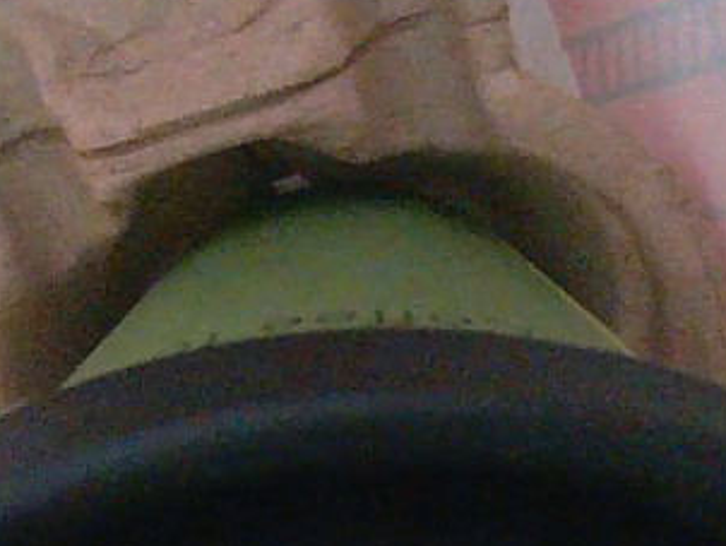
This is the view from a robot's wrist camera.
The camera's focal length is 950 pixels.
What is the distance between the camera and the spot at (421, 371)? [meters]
0.060 meters
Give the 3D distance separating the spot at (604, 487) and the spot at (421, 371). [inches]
0.6 inches
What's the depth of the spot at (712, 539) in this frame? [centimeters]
6.3 centimeters
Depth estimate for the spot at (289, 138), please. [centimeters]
14.5 centimeters
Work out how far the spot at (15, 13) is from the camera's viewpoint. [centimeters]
14.8 centimeters
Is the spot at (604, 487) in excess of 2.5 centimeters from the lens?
yes
